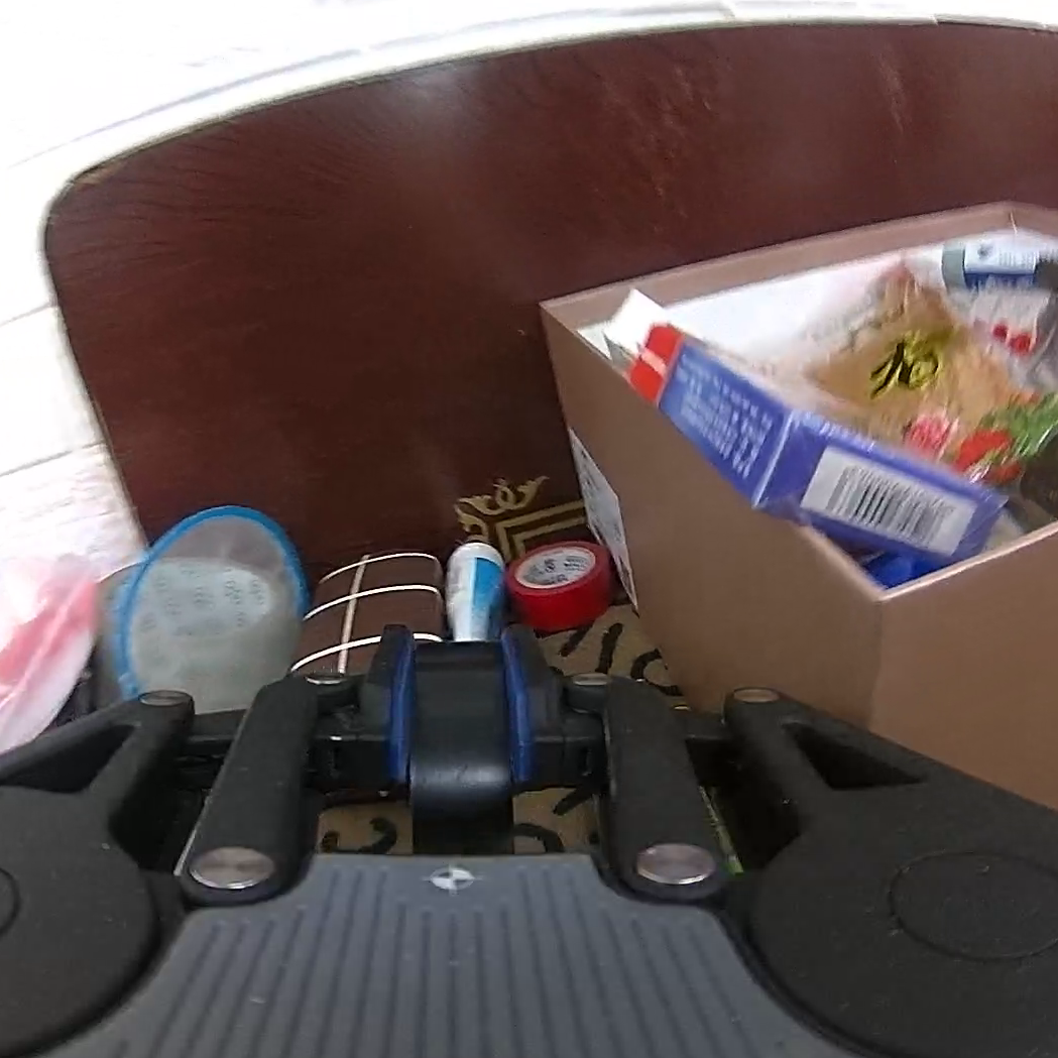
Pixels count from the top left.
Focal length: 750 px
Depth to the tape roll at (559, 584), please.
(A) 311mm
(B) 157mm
(A) 311mm
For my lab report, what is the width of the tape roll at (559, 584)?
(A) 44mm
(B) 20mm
(A) 44mm
